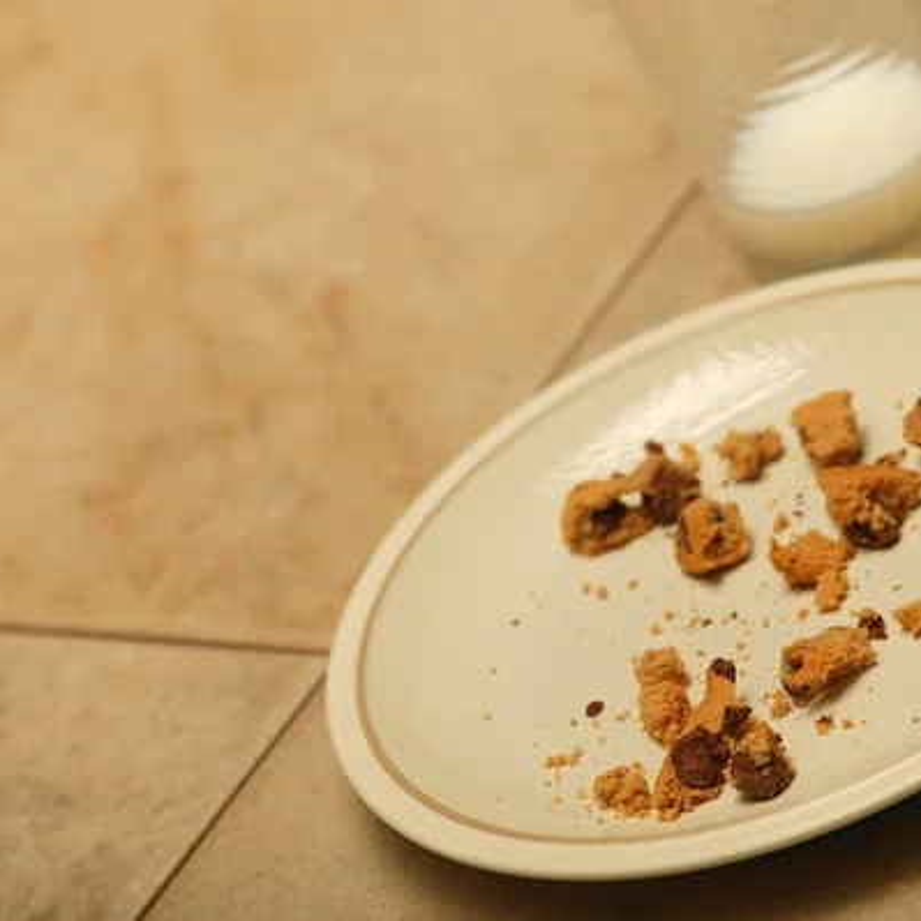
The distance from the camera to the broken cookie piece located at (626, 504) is 56.5 cm.
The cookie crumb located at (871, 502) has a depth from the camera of 52.6 cm.
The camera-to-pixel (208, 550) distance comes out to 65.5 cm.
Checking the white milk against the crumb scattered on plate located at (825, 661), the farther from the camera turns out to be the white milk.
